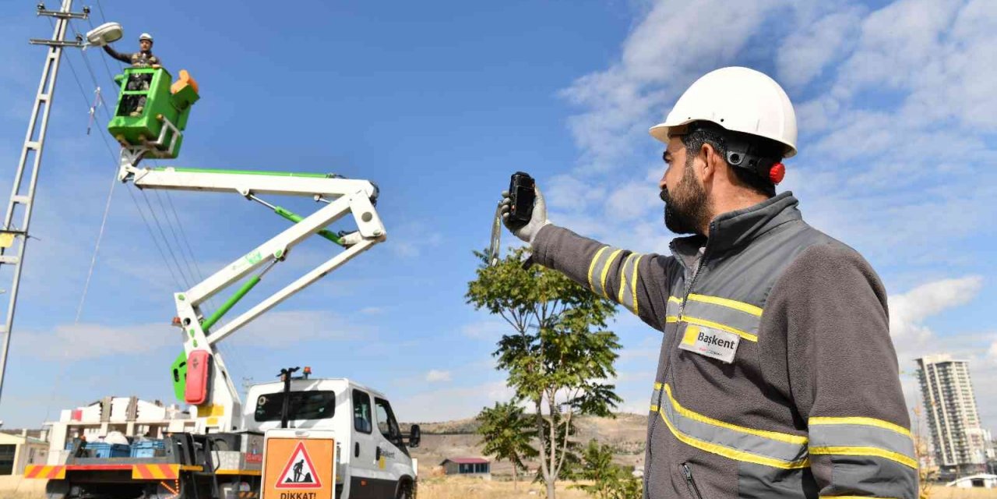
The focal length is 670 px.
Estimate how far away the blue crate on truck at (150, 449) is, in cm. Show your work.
Endpoints: (130, 447), (166, 447)
Real size ~ 41.6 cm
Apparent size = 166 - 130 = 36 px
Distance from the camera = focal length * real size / apparent size = 670 * 41.6 / 36 = 774.2 cm
